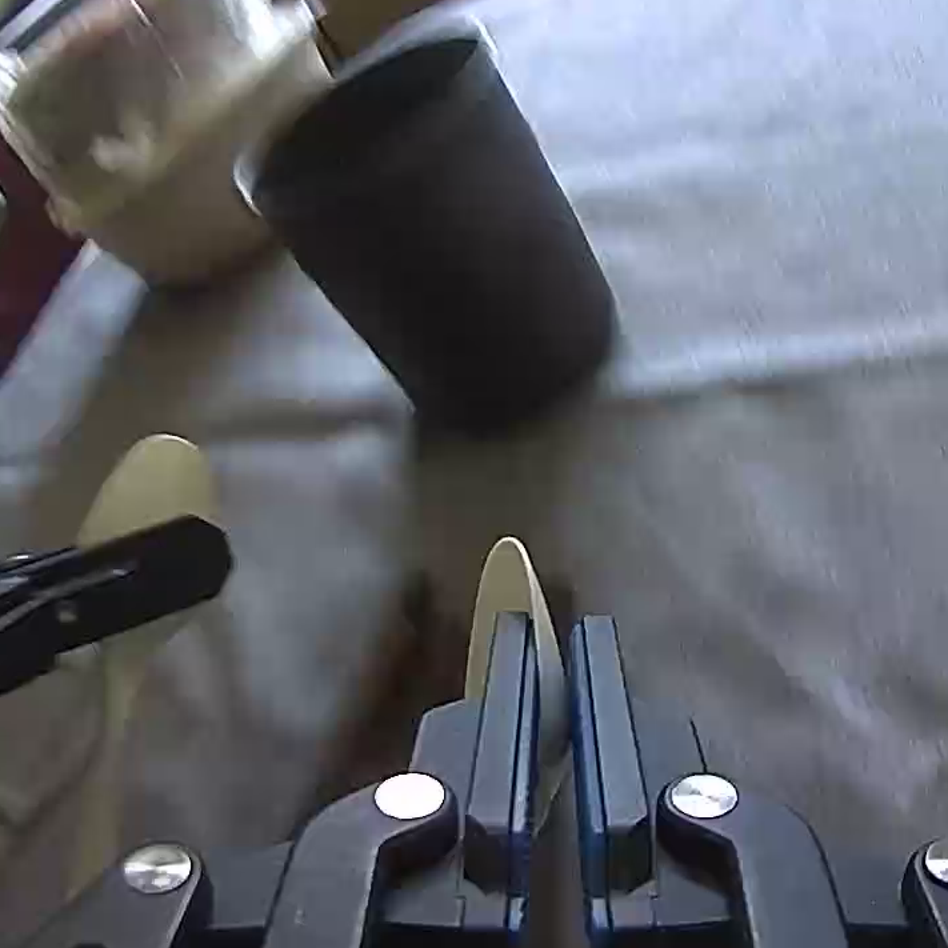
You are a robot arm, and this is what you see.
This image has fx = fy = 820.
Input: Is the dark cup more than 3 centimeters in width? Reply YES or NO.
Output: YES.
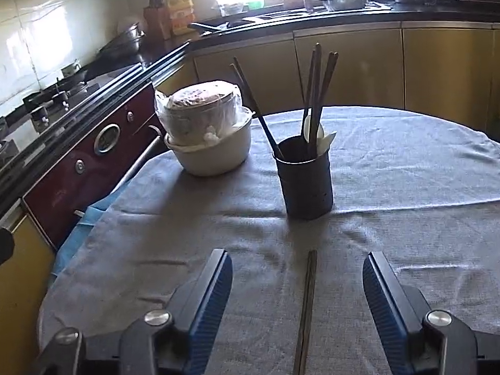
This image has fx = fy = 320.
Input: Is the black utensil cup more than 4 centimeters in width? Reply YES or NO.
Output: YES.
